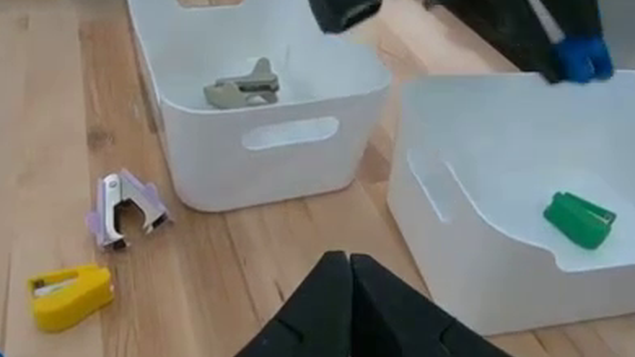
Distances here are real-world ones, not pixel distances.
Q: Between the spot at pixel 282,121 and the spot at pixel 171,201, how far is it?
A: I'd say 3.8 in.
Q: What's the distance from my viewpoint to the spot at pixel 539,289?
A: Looks like 10.1 in.
Q: Give me the depth of the spot at pixel 113,315.
A: I'd say 10.5 in.
Q: In terms of distance to the camera, which is greater: the spot at pixel 171,201 or the spot at pixel 108,101?
A: The spot at pixel 108,101, I'd say.
Q: How far is the spot at pixel 619,346 away from the spot at pixel 370,72?
A: Just about 8.3 in.
